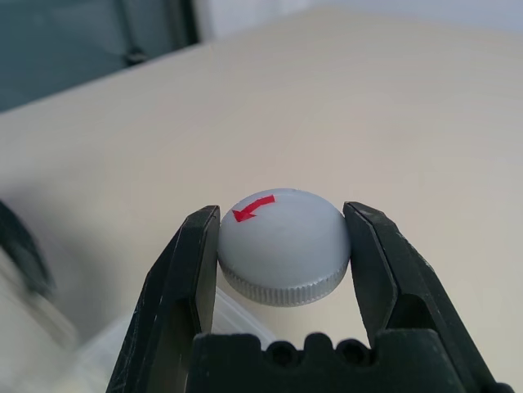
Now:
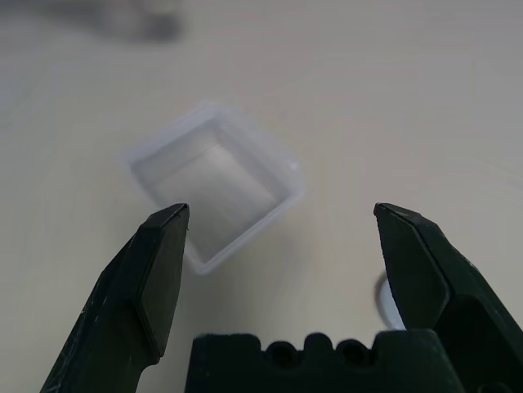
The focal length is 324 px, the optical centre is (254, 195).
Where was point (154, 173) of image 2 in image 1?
hidden
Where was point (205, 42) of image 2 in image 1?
[181, 186]
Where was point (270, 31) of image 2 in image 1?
[241, 165]
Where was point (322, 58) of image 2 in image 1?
[291, 183]
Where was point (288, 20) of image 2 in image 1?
[256, 152]
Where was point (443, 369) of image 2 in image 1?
on the gripper
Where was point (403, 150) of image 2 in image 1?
hidden
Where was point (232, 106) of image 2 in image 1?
hidden
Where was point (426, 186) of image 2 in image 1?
hidden
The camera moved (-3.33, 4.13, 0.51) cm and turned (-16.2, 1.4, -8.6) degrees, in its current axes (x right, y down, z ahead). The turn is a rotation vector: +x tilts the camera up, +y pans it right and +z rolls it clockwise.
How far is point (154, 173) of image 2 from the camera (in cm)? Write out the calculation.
In image 1: hidden, so can't triangulate
Depth by eye ≈ 27.9 cm
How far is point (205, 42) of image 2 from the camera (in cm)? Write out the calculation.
In image 1: (181, 186)
Lens distortion: small
Without the rotation = (181, 186) rotated by (16.2, -1.4, 8.6) degrees = (178, 79)
Disparity in y = 79 − 42 = 37 px
Pixels from centre = 79 − 195 = -116 px
Depth = (focal length × move down − pixels from centre × move ahead) ÷ disparity = (324 × 4.13 − (-116) × 0.51) ÷ 37 = (1338.12 − (-59.16)) ÷ 37 = 1397.28 ÷ 37 = 37.8 cm
